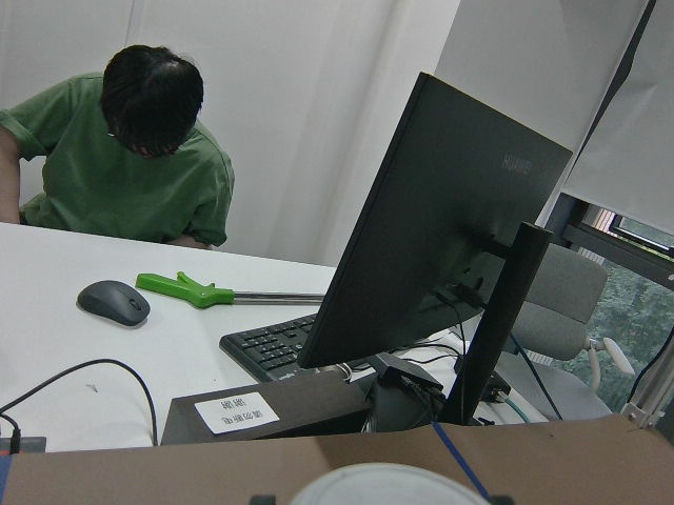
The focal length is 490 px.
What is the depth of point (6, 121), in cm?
112.9
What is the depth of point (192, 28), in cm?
198.9
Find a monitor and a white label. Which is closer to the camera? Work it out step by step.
Monitor: pixel (442, 242), depth ≈ 57.9 cm
White label: pixel (237, 413), depth ≈ 51.8 cm
Comparison: 51.8 < 57.9
Answer: white label
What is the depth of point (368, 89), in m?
2.076
